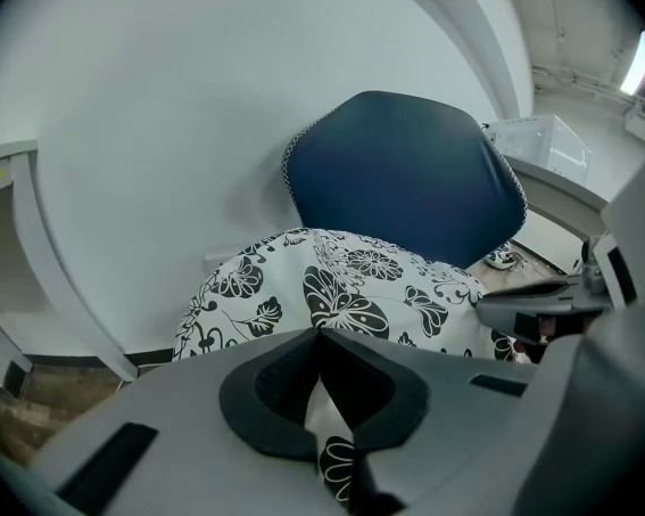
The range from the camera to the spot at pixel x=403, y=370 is 4.8cm.
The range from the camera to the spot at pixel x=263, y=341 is 6.9cm.
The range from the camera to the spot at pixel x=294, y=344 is 6.7cm.
